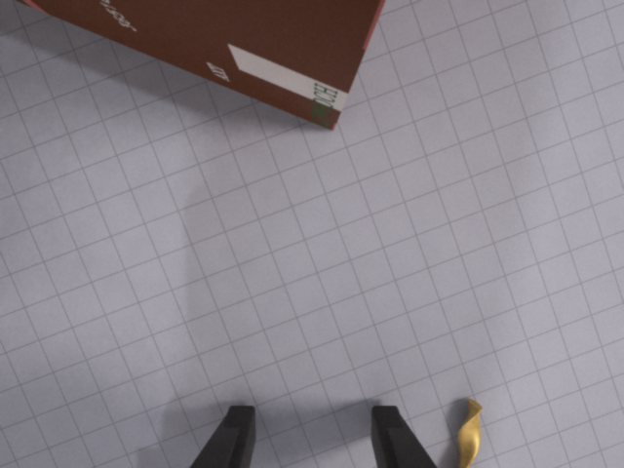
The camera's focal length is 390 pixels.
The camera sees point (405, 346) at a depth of 11.2 centimetres.
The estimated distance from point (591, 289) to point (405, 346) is 5.6 centimetres.
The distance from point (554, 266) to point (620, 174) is 3.2 centimetres.
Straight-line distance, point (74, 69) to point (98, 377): 8.5 centimetres.
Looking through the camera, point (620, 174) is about 11.0 centimetres away.
